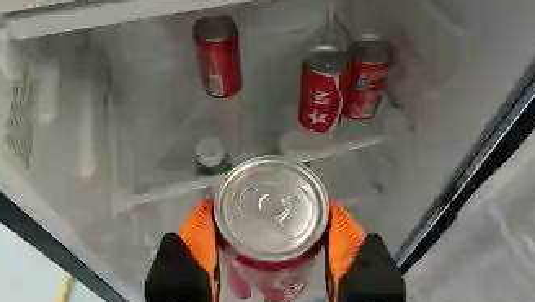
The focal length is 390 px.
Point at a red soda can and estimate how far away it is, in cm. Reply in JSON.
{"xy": [325, 62], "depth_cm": 45.1}
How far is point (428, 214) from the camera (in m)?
0.553
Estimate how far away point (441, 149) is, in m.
0.476
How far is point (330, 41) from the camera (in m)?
0.687
